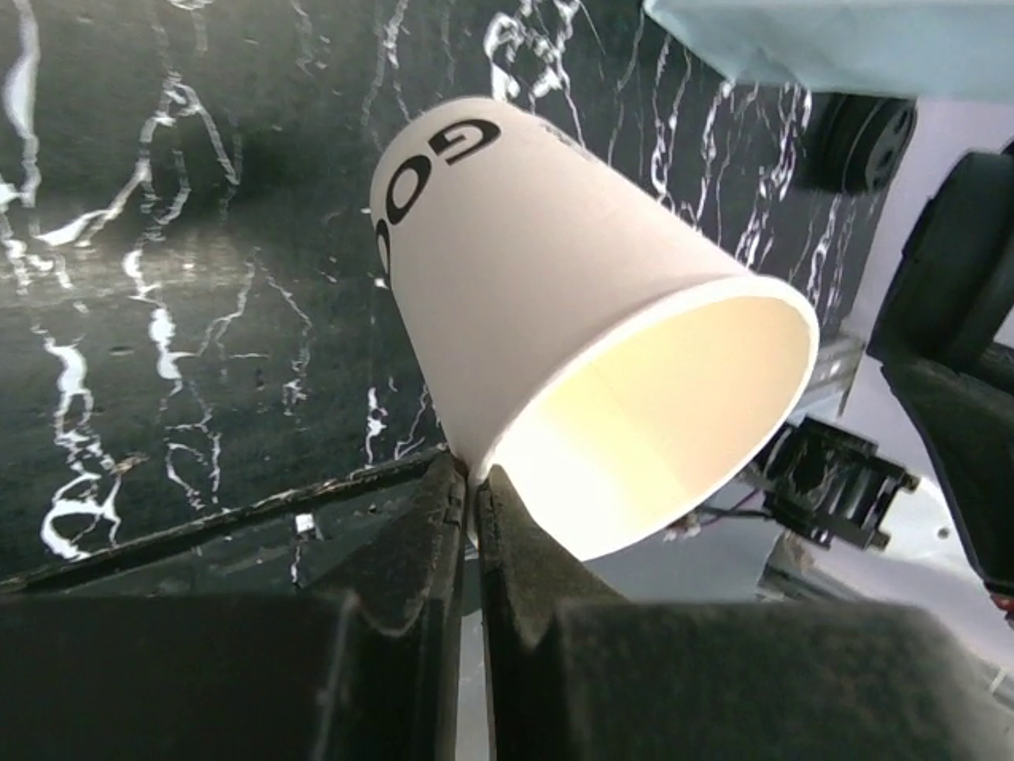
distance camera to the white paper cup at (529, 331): 12 cm.
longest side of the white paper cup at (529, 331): 12 cm.
